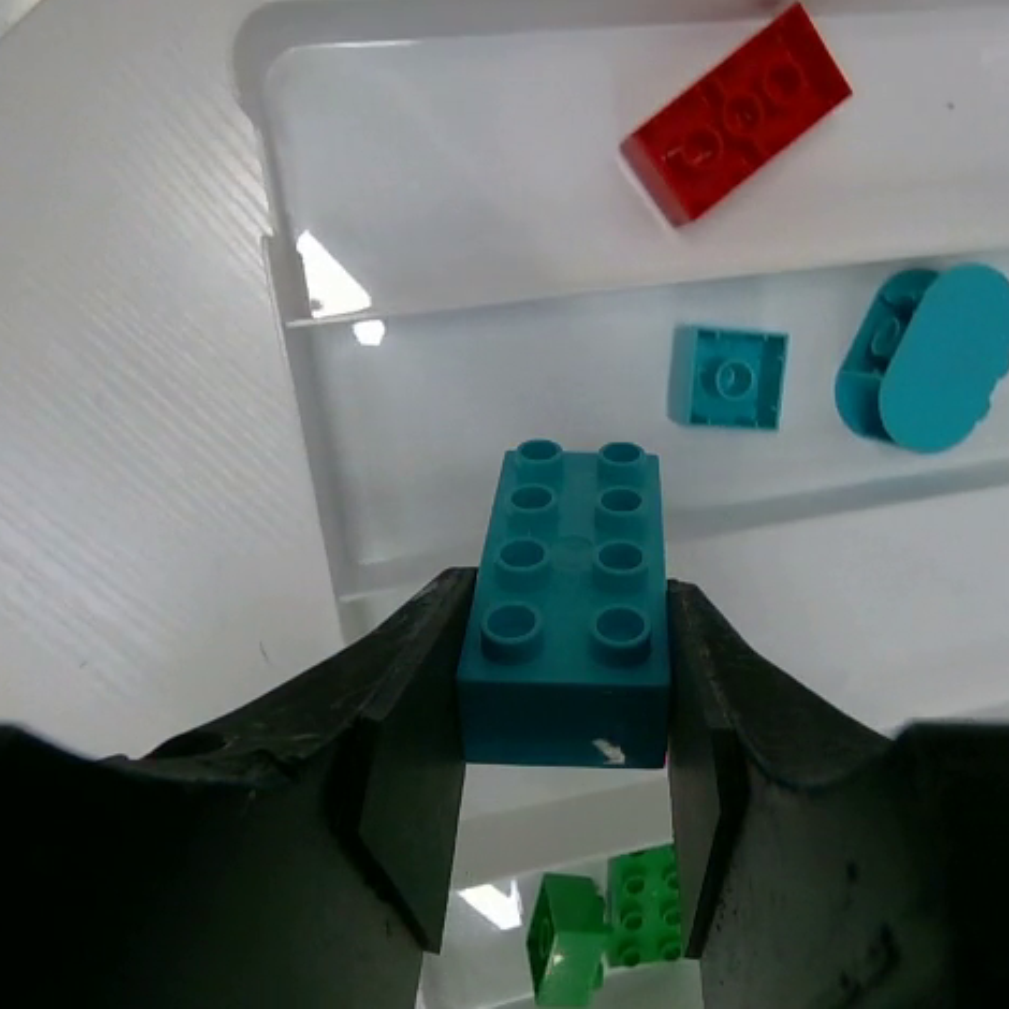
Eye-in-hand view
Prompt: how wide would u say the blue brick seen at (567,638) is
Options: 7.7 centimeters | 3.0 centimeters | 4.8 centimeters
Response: 3.0 centimeters

